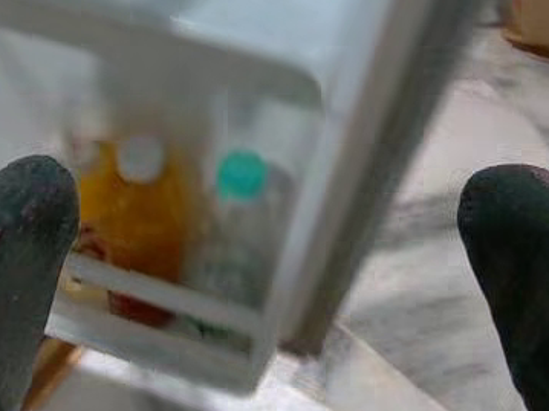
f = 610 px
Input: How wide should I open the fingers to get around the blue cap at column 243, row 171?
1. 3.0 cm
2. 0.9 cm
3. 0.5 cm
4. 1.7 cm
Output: 1
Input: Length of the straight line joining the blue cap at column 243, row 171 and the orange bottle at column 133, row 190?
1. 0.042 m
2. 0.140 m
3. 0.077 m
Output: 3
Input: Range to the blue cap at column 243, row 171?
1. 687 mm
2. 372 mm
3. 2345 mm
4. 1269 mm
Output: 2
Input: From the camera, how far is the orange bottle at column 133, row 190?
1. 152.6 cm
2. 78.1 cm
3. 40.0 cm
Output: 3
